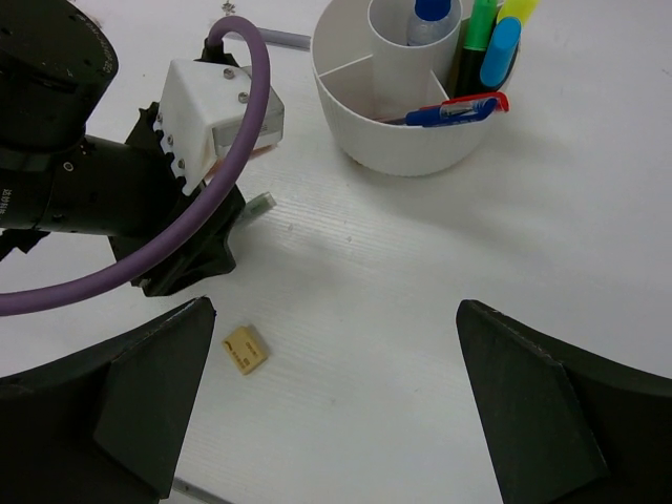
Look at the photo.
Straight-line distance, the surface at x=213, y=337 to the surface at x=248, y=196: 12.8 cm.
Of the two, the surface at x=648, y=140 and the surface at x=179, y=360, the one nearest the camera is the surface at x=179, y=360.
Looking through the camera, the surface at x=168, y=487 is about 11.2 cm away.
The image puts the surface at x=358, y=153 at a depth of 33.2 cm.
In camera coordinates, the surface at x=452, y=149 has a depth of 30.5 cm.
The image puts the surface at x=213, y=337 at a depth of 34.1 cm.
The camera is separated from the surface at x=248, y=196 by 37.7 cm.
